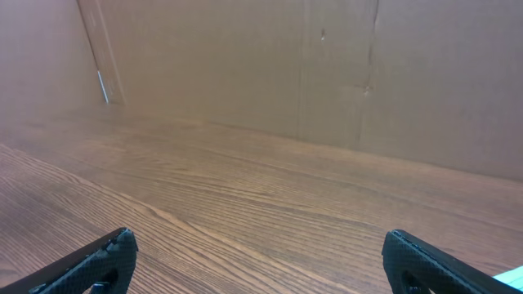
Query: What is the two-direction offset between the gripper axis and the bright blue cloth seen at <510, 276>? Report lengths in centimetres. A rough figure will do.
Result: 28 centimetres to the right / 19 centimetres down
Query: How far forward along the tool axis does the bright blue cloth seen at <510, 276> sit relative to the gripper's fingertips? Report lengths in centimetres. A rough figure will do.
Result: 14 centimetres
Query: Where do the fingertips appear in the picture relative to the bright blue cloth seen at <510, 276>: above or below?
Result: above
